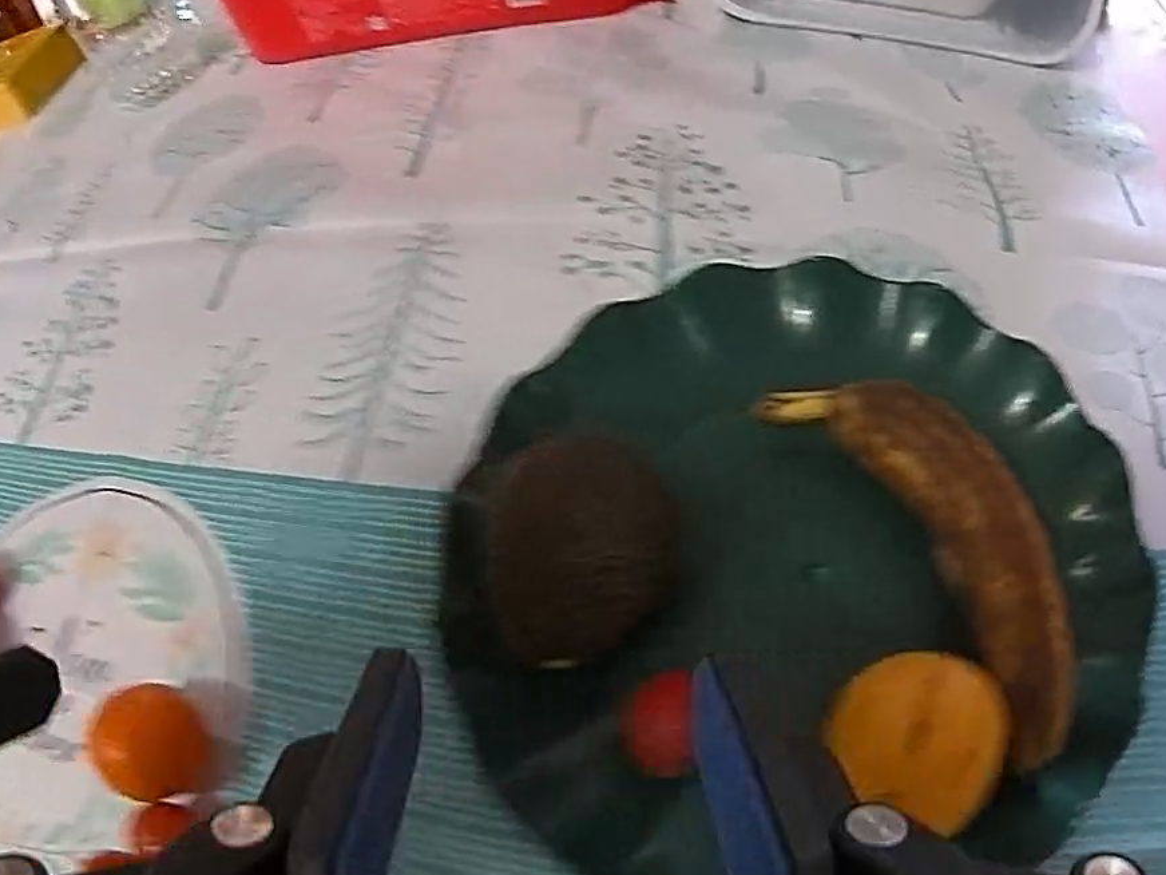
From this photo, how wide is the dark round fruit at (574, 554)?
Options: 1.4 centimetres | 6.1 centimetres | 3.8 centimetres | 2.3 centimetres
6.1 centimetres
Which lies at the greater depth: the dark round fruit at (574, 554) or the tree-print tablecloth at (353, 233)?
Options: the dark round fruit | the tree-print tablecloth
the tree-print tablecloth
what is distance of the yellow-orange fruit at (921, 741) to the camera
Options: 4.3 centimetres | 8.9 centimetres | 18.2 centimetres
18.2 centimetres
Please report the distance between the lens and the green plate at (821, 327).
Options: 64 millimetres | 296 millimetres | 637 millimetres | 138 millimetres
296 millimetres
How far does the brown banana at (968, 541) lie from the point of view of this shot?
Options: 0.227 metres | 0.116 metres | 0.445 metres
0.227 metres
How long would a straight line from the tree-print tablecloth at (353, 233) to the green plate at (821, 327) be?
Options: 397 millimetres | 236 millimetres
236 millimetres
